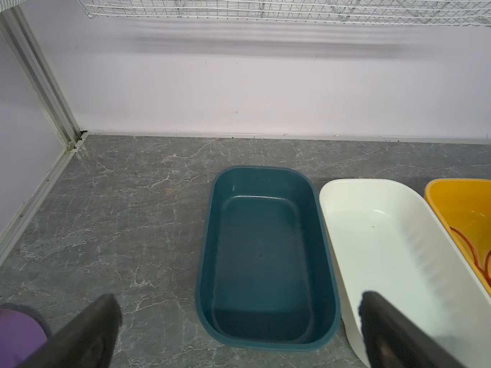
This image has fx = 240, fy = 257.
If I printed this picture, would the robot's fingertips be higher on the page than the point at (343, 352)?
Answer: Yes.
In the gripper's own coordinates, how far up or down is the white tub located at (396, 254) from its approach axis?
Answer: It's 191 mm down.
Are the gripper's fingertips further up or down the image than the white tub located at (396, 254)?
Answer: In the image, the gripper's fingertips appear further down.
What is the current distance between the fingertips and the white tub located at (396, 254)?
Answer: About 389 mm straight-line.
